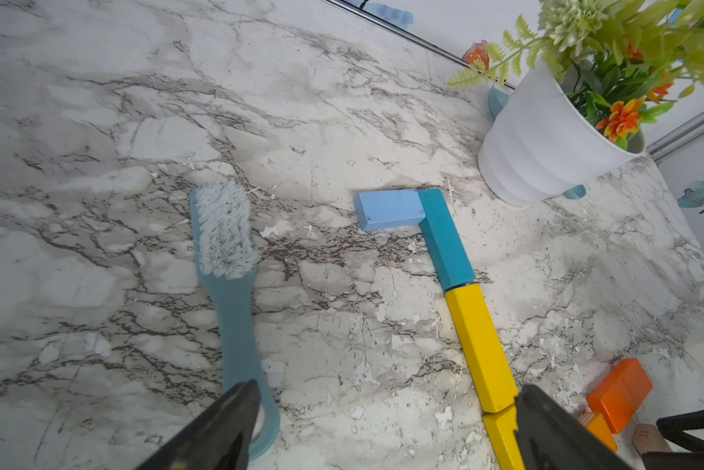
**Determine whether the light-blue block at (x=388, y=209) is narrower than 1 cm. Yes or no?**
no

**For this image, determine the depth of the light-blue block at (x=388, y=209). Report lengths in cm.**
The camera is 23.7 cm from the light-blue block at (x=388, y=209).

**Roughly how far is the white ribbed plant pot at (x=542, y=153) from the light-blue block at (x=388, y=209) in the actual scene? Report lengths in cm.**
About 15.5 cm, straight-line.

**Whats the length of the light-blue block at (x=388, y=209)
Report lengths in cm.**
I'd say 6.1 cm.

